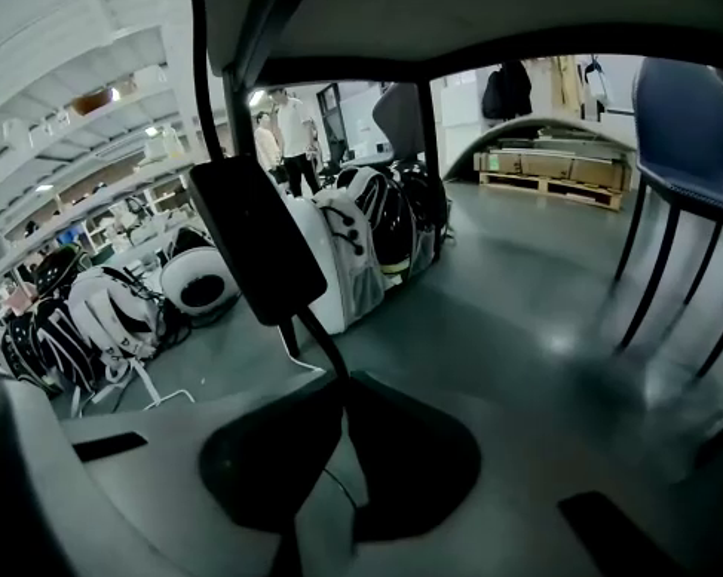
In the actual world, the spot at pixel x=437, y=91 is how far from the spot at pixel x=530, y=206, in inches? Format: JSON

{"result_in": 85.5}

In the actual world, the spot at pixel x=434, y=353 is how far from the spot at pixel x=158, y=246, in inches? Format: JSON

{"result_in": 58.9}

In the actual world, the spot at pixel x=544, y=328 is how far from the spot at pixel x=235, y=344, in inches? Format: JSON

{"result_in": 39.9}

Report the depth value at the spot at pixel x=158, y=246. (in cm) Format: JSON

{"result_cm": 100.9}

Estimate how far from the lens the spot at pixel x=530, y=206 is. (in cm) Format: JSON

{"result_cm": 123.4}

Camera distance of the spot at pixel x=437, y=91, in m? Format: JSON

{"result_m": 2.171}

